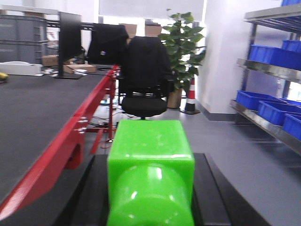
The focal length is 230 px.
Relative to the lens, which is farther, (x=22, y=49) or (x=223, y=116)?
(x=223, y=116)

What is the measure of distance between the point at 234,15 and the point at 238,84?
3.315ft

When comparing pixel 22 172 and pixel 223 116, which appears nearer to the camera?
pixel 22 172

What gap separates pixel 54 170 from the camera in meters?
0.668

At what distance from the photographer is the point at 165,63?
123.37 inches

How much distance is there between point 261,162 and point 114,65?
6.642 ft

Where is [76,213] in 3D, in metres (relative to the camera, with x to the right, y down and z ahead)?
(-0.024, 0.039, 0.083)

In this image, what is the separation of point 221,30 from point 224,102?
1.082 meters

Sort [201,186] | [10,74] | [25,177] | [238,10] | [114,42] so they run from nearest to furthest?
[201,186], [25,177], [10,74], [114,42], [238,10]

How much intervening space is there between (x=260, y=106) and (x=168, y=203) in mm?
3148

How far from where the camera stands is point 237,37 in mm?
3446

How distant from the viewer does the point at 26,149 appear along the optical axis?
0.693m

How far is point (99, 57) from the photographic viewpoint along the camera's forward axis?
3.000 metres

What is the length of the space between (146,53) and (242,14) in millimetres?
1535

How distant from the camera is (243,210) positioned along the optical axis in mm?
77

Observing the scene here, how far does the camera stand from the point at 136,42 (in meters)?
3.014

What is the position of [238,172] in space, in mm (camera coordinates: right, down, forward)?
(927, 690, 2320)

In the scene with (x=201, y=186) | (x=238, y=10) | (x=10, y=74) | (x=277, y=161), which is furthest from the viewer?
(x=238, y=10)

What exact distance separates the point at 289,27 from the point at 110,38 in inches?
95.62

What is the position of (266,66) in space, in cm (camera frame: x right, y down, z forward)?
(145.4, -43.6, 278.8)

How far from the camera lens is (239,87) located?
3.619 m

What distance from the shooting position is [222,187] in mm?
90

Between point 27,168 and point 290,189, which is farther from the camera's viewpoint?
point 290,189
